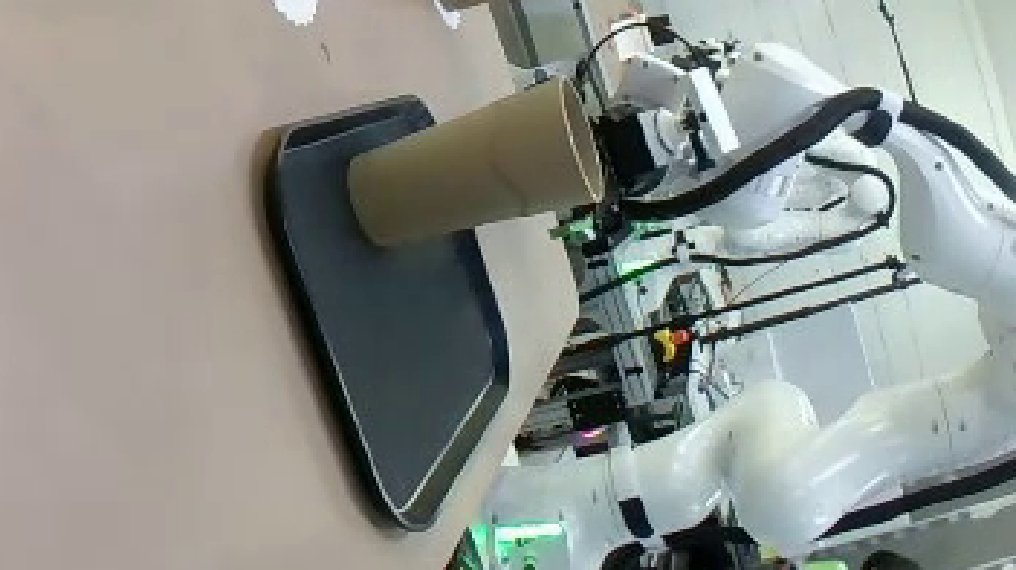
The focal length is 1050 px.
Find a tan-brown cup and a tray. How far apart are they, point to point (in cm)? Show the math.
Tan-brown cup: pixel (519, 157), depth ≈ 64.8 cm
Tray: pixel (403, 322), depth ≈ 77.5 cm
Offset in the image plane ≈ 14.1 cm
Depth offset = 77.5 - 64.8 = 12.7 cm
Straight-line distance = sqrt(offset in the image plane^2 + depth offset^2) = sqrt(14.1^2 + 12.7^2) = 19.0 cm
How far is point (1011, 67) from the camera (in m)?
4.537
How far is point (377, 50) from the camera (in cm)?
89.3
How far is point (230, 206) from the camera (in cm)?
55.3
